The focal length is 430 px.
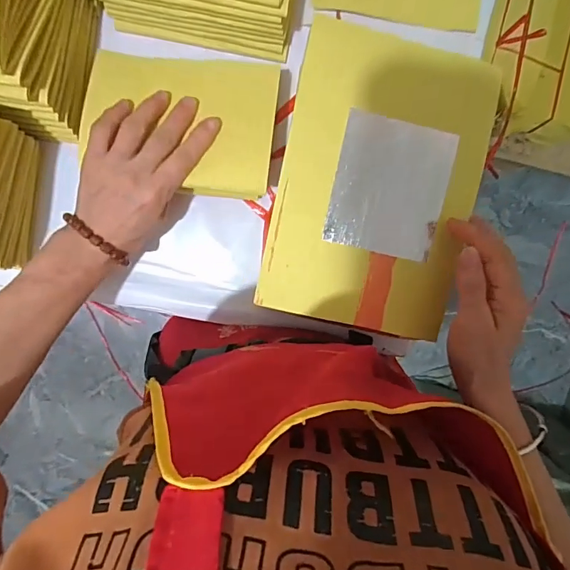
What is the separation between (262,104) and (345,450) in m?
0.302

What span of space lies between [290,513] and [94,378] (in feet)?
4.370

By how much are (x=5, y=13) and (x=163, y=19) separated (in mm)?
132

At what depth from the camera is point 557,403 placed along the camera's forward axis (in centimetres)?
149.7

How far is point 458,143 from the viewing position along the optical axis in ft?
1.101

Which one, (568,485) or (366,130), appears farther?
(568,485)

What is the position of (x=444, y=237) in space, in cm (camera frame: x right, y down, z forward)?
(12.8, -3.9, 34.5)

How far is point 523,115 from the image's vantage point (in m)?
1.102

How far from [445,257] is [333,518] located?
0.764ft

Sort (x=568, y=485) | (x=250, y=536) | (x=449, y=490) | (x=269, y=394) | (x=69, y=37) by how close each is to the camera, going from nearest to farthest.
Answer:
(x=250, y=536) → (x=449, y=490) → (x=269, y=394) → (x=69, y=37) → (x=568, y=485)

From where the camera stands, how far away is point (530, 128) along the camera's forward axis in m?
1.113

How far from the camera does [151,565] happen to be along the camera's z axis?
153 mm

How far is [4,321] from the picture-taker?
305 millimetres

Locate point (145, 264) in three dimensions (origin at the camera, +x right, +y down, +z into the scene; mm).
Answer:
(-140, -21, 436)

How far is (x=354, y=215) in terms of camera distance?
34.4cm

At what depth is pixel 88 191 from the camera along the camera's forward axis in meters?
0.344

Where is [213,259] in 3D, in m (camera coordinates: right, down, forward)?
(-0.073, -0.026, 0.444)

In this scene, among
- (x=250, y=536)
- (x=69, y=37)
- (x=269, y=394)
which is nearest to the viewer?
(x=250, y=536)

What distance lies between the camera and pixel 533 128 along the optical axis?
3.646 feet

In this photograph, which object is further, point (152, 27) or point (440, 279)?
point (152, 27)

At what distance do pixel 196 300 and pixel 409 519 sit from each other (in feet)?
0.998

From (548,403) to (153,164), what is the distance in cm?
163.3

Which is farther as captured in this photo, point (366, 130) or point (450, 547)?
point (366, 130)
